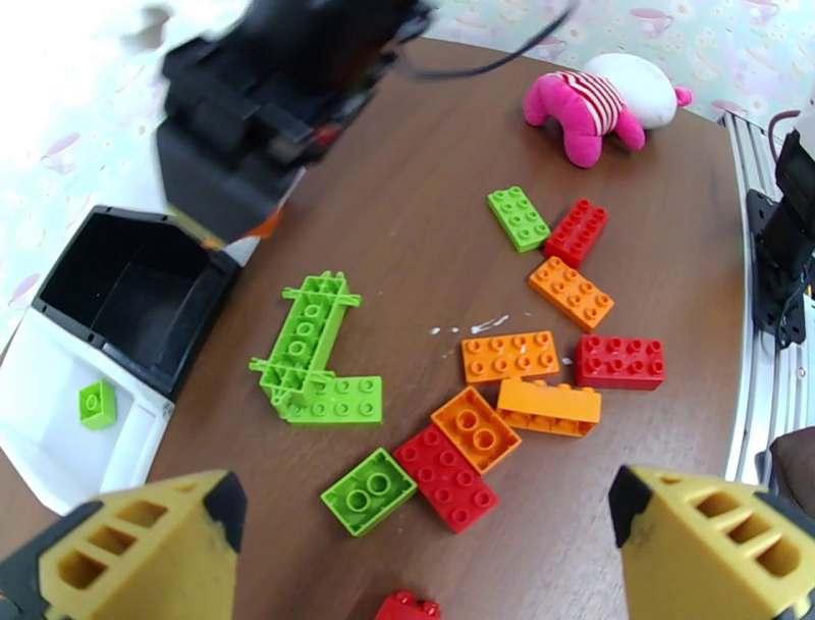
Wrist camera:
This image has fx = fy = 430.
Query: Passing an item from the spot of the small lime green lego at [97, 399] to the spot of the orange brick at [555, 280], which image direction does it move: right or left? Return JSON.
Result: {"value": "right"}
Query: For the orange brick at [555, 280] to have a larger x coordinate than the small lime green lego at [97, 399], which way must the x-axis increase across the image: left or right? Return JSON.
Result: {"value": "right"}
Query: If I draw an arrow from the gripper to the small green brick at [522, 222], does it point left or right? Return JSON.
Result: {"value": "right"}
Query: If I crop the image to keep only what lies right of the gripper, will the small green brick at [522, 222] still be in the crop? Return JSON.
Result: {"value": "yes"}
